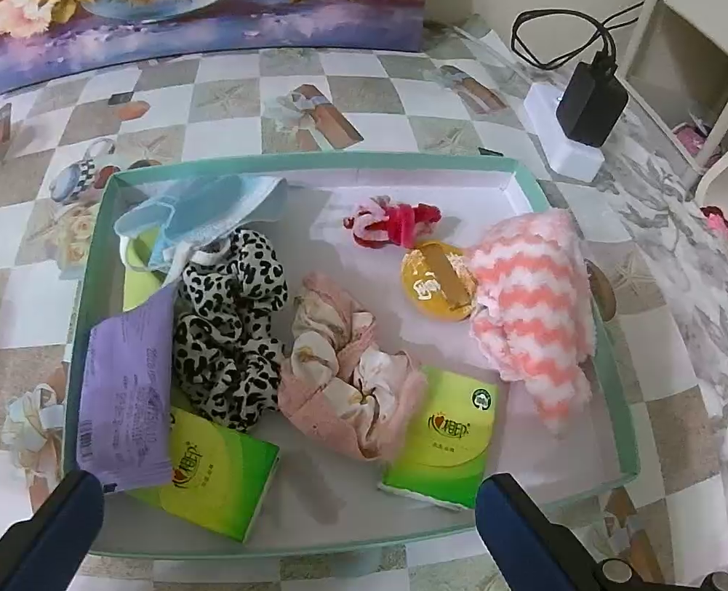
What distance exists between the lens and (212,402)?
19.6cm

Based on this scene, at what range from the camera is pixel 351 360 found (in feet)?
0.695

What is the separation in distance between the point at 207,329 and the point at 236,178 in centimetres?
11.1

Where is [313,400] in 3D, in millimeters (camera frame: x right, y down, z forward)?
(-22, 47, 195)

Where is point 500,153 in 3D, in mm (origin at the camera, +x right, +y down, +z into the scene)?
(123, -126, 369)

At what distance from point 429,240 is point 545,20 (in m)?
0.487

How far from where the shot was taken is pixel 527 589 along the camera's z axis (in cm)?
7.4

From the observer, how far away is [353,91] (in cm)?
38.5

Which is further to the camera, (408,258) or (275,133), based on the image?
(275,133)

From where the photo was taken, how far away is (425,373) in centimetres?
21.8

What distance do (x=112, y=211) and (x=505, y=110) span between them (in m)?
0.371

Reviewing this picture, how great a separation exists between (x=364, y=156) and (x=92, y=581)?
0.991 feet

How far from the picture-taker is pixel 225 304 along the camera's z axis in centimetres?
20.7

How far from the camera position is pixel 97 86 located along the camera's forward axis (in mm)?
369

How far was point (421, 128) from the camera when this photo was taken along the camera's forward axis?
14.44 inches

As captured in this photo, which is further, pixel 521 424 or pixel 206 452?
pixel 521 424

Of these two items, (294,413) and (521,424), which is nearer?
(294,413)
